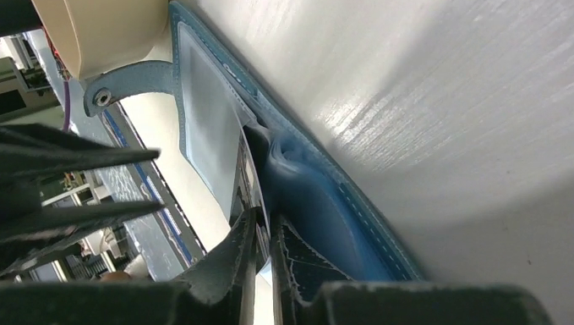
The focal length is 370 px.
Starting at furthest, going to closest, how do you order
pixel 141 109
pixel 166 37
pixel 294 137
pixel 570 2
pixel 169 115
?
pixel 141 109 → pixel 169 115 → pixel 166 37 → pixel 294 137 → pixel 570 2

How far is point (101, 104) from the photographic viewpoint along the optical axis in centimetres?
17.7

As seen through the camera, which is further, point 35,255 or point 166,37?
point 166,37

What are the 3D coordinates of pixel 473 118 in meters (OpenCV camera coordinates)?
(0.037, -0.009, 0.074)

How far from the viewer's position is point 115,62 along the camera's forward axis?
16.5 centimetres

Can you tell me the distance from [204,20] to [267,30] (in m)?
0.04

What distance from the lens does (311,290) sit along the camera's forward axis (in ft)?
0.24

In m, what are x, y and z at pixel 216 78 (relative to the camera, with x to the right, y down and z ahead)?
(-0.027, -0.032, 0.141)

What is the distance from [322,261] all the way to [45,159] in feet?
0.42

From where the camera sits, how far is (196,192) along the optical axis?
0.25m

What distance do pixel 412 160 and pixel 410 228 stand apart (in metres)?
0.02

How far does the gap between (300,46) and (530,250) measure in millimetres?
75

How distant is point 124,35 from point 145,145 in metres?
0.18

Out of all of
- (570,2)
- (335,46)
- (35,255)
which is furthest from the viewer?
(35,255)

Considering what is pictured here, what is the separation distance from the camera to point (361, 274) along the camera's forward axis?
4.32 inches

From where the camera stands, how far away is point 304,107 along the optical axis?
0.379 ft

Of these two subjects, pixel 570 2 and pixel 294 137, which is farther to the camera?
pixel 294 137

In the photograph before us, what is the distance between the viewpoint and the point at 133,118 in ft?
1.03

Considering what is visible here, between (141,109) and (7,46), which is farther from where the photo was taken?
(7,46)

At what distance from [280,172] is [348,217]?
0.03m

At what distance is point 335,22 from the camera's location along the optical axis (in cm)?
9.2

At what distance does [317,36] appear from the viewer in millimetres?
99

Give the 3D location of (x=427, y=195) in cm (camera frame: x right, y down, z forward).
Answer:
(3.4, 0.8, 9.1)
